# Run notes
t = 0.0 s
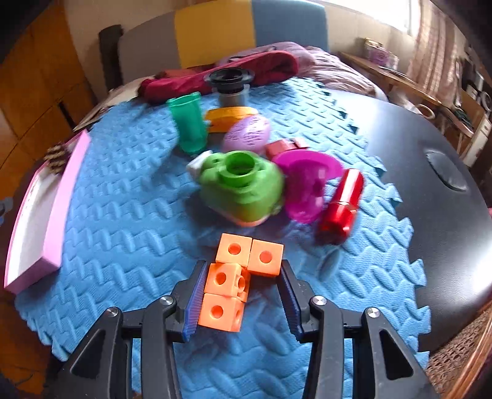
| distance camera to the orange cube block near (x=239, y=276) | 0.106m. |
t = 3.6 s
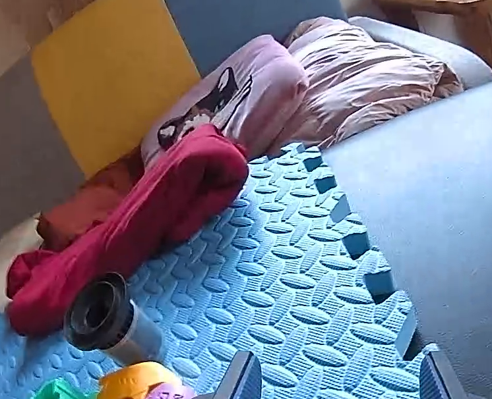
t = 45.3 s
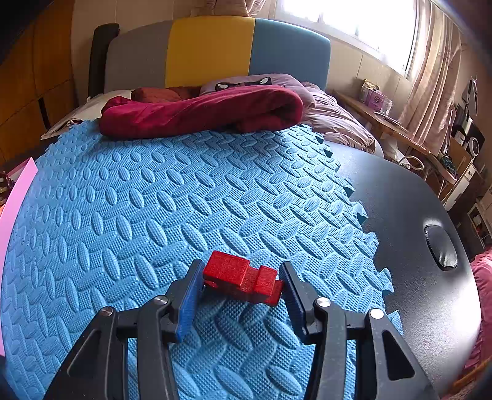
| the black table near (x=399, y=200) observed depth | 0.246m. |
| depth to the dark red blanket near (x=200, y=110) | 0.225m. |
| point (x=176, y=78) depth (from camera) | 0.650m. |
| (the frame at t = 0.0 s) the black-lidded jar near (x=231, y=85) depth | 0.184m. |
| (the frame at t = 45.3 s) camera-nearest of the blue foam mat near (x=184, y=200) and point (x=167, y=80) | The blue foam mat near (x=184, y=200). |
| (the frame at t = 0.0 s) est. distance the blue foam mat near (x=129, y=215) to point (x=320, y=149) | 0.221m. |
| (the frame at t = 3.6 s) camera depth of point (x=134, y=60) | 0.914m. |
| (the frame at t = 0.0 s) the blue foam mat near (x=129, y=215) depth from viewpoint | 0.166m. |
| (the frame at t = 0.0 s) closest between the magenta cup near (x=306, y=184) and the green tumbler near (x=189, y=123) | The magenta cup. |
